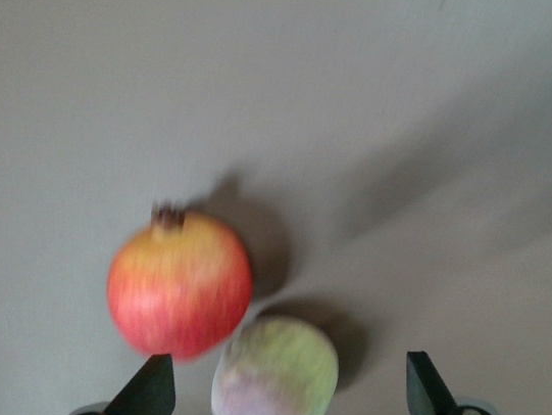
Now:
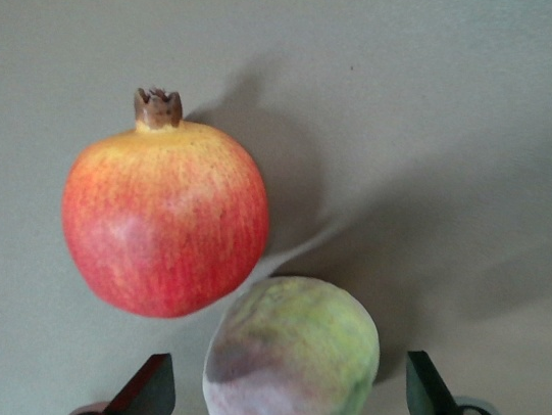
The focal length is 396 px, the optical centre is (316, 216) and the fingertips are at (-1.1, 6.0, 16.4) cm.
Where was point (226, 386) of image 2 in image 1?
[227, 406]
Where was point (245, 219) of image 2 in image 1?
[234, 290]
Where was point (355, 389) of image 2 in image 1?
[318, 401]
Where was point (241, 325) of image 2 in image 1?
[236, 362]
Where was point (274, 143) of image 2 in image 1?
[253, 222]
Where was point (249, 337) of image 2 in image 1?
[242, 370]
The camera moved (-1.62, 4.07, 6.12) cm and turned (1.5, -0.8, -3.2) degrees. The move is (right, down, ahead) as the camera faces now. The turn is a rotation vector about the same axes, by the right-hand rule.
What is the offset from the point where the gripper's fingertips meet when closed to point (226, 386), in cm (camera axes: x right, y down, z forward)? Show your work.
In image 1: (227, 406)
Lens distortion: small
Without the rotation = (227, 406) rotated by (-1.5, 0.8, 3.2) degrees = (221, 413)
Disparity in y = 413 - 386 = 27 px
Pixels from centre = 413 - 216 = 197 px
Depth = (focal length * move down - pixels from centre * move ahead) / disparity = (396 * 4.07 - 197 * 6.12) / 27 = (1611.72 - 1205.64) / 27 = 406.08 / 27 = 15.0 cm
Right of the camera = (x - centre x) * depth / focal length = (226 - 316) * 15.0 / 396 = -3.4 cm
Down from the camera = (y - centre y) * depth / focal length = (386 - 216) * 15.0 / 396 = 6.4 cm
Offset = (right, down, depth) - fingertips = (-3.4, 6.4, 15.0) - (-1.1, 6.0, 16.4) = (-2.3, 0.4, -1.4) cm
Between the fingers? maybe
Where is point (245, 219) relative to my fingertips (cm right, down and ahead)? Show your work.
In image 1: (234, 290)
Lens distortion: small
Without the rotation = (234, 290) rotated by (-1.5, 0.8, 3.2) degrees = (235, 296)
Disparity in y = 296 - 219 = 77 px
Pixels from centre = 296 - 216 = 80 px
Depth = (focal length * move down - pixels from centre * move ahead) / disparity = (396 * 4.07 - 80 * 6.12) / 77 = (1611.72 - 489.6) / 77 = 1122.12 / 77 = 14.6 cm
Right of the camera = (x - centre x) * depth / focal length = (245 - 316) * 14.6 / 396 = -2.6 cm
Down from the camera = (y - centre y) * depth / focal length = (219 - 216) * 14.6 / 396 = 0.1 cm
Offset = (right, down, depth) - fingertips = (-2.6, 0.1, 14.6) - (-1.1, 6.0, 16.4) = (-1.5, -5.9, -1.8) cm
Between the fingers? no
